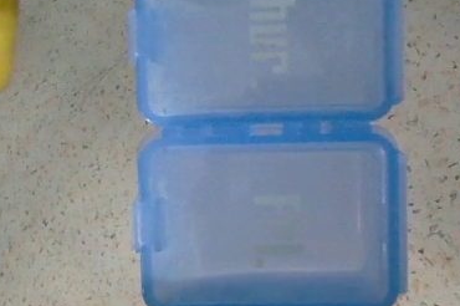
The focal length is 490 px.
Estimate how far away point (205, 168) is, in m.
0.07
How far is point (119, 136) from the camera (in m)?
0.30
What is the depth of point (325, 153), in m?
0.07
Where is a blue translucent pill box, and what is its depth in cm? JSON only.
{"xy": [265, 41], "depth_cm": 7.0}
